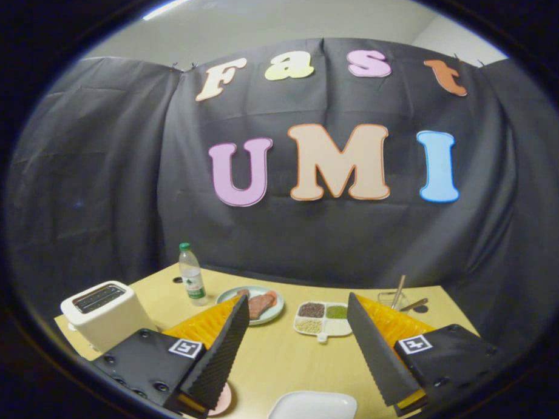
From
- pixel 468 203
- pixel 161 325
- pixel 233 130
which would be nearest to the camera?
pixel 161 325

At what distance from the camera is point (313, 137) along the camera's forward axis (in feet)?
2.031

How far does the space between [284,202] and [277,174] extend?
0.118 meters

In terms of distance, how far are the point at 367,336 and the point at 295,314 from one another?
477 millimetres

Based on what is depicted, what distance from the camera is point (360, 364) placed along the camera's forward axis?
0.265 m

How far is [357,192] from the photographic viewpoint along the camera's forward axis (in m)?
0.601

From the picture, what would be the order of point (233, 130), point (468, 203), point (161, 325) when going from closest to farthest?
point (161, 325) < point (468, 203) < point (233, 130)

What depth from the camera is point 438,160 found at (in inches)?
19.35

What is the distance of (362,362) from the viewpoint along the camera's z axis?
269mm

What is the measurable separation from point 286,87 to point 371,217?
0.633 metres

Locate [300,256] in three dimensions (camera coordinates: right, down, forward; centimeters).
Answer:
(7.3, 19.8, 70.6)

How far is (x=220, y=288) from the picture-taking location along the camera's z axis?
0.638 meters

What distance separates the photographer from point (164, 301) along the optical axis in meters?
0.505

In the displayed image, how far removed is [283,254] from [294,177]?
326 millimetres

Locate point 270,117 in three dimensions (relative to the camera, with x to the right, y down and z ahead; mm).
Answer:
(-42, -389, 660)

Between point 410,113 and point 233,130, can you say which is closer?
point 410,113

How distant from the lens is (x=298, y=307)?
1.626 feet

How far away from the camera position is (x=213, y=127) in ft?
2.448

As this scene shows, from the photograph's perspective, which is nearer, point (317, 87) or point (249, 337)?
point (249, 337)

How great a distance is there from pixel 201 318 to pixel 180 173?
88.6 cm

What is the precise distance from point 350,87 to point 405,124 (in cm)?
24.3

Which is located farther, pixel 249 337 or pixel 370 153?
pixel 370 153

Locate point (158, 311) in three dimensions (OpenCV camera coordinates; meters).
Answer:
(-0.382, 0.344, 0.444)
